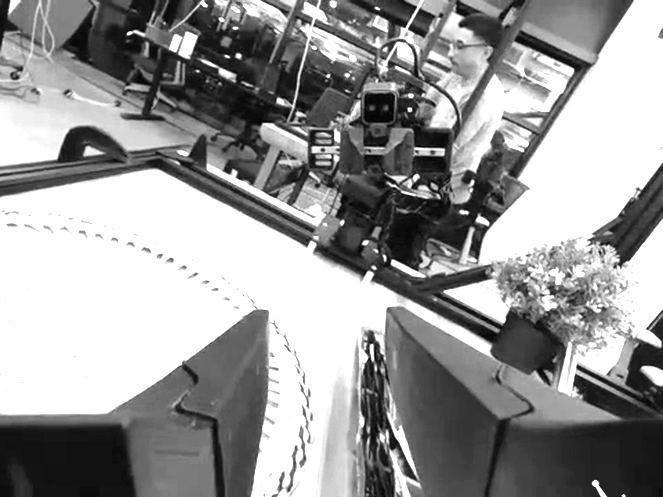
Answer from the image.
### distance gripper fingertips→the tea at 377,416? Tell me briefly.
From the fingertips, the distance to the tea at 377,416 comes to 8.8 inches.

